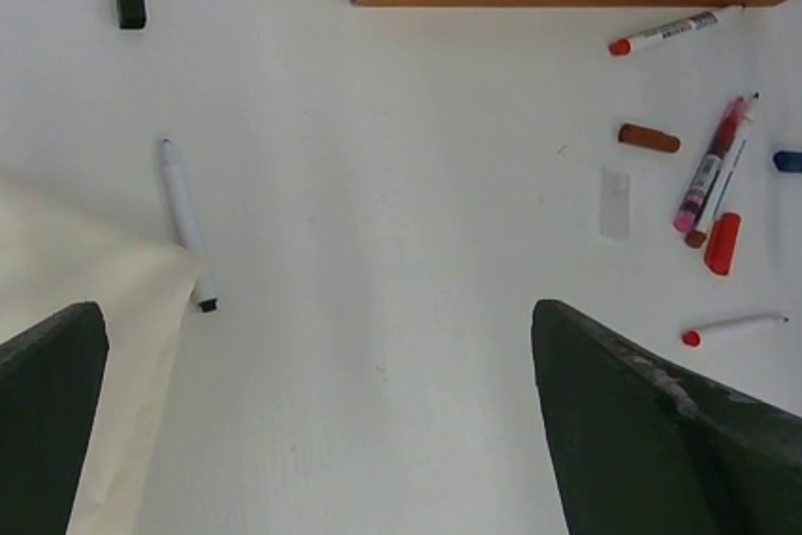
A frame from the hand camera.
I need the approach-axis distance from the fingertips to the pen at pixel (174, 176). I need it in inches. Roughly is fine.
6
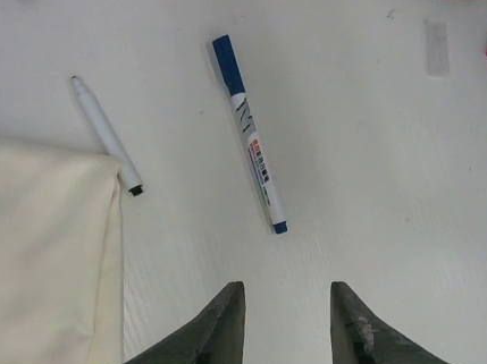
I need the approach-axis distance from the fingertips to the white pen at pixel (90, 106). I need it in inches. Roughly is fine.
6
